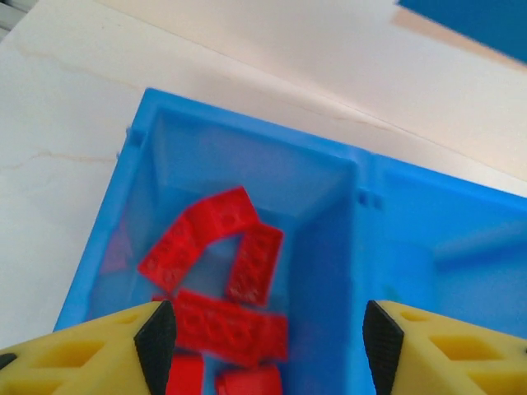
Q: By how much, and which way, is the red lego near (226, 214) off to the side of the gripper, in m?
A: 0.03 meters to the left.
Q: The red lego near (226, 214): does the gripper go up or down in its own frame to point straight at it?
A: Down.
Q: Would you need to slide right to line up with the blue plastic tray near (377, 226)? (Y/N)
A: Y.
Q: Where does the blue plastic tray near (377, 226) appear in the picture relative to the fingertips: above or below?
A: Above.
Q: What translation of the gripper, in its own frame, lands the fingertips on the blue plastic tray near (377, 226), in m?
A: 0.07 meters to the right; 0.03 meters down; 0.11 meters forward.
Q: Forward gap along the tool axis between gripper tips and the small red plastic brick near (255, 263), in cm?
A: Approx. 14 centimeters.
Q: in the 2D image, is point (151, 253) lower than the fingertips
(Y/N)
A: N.
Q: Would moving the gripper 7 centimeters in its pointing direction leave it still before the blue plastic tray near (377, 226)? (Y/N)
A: Y.
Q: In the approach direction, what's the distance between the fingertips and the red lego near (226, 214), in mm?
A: Approx. 151 millimeters.
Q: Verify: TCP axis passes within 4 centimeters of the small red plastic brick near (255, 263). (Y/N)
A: N.
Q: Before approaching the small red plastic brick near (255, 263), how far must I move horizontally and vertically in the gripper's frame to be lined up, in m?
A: 0.01 meters to the left; 0.09 meters down.
